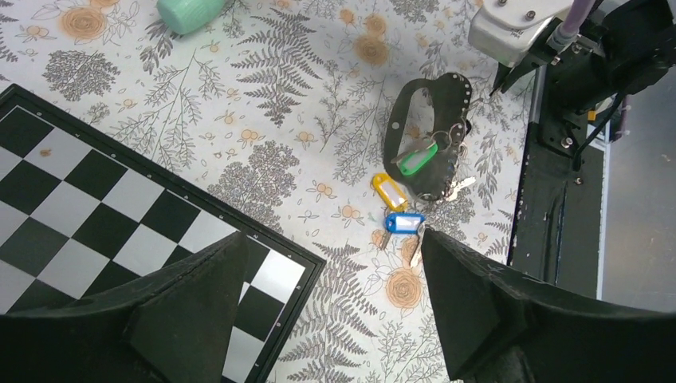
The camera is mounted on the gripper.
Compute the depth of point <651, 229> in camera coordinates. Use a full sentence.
The depth of point <651, 229> is 463 millimetres.
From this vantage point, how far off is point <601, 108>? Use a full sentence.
In this image, the depth of point <601, 108> is roughly 501 millimetres.
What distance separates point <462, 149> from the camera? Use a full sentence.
The estimated depth of point <462, 149> from the camera is 423 millimetres.
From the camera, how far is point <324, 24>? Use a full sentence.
From the viewpoint of this photo, point <324, 24> is 425 millimetres away.
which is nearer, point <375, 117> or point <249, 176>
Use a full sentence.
Out of point <375, 117> and point <249, 176>, closest to the camera is point <249, 176>.
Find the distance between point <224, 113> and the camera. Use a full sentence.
The camera is separated from point <224, 113> by 359 millimetres.
